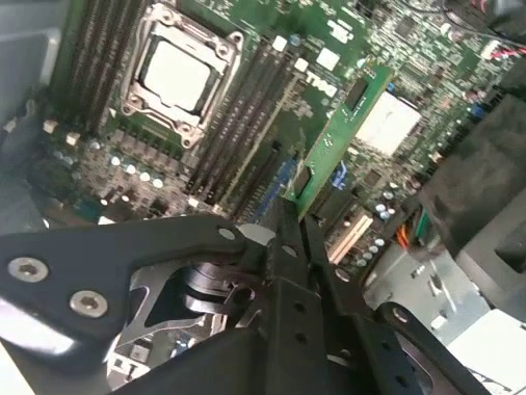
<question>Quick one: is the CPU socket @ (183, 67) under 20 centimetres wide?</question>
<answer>Yes</answer>
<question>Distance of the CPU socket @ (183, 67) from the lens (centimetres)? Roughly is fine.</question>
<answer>32 centimetres or so.</answer>
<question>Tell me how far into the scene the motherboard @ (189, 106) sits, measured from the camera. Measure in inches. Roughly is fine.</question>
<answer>Close to 13 inches.</answer>
